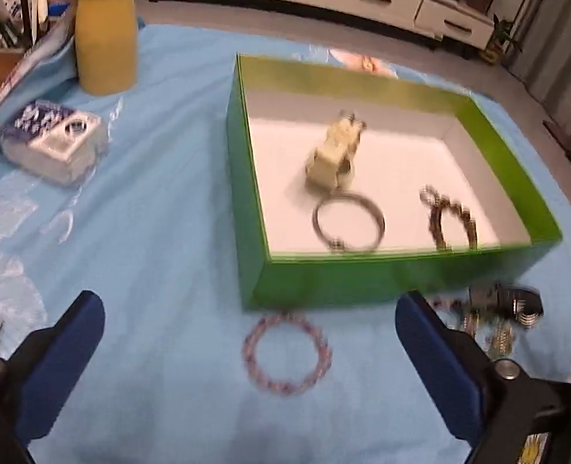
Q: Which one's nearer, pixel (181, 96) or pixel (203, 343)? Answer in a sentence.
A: Of pixel (181, 96) and pixel (203, 343), the one in front from the camera's view is pixel (203, 343).
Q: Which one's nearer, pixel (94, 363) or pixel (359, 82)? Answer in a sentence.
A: Of pixel (94, 363) and pixel (359, 82), the one in front from the camera's view is pixel (94, 363).
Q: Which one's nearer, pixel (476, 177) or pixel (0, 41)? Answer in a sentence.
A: Of pixel (476, 177) and pixel (0, 41), the one in front from the camera's view is pixel (0, 41).
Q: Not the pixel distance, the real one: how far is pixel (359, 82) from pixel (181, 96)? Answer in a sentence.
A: The real-world distance between pixel (359, 82) and pixel (181, 96) is approximately 0.181 m.
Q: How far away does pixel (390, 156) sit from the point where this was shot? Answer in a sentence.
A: The photo places pixel (390, 156) at a depth of 0.364 m.
